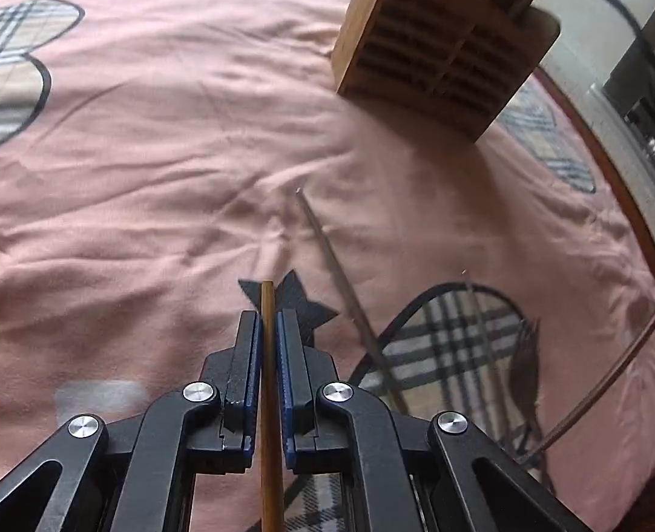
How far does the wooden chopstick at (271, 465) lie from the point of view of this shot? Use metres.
It's about 0.103m away.

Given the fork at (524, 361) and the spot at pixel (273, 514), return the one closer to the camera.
The spot at pixel (273, 514) sits closer.

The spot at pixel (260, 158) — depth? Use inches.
I'd say 7.7in.

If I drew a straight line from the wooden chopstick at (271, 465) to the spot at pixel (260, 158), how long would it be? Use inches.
It's about 6.0in.

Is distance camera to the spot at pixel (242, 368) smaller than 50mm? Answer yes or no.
No

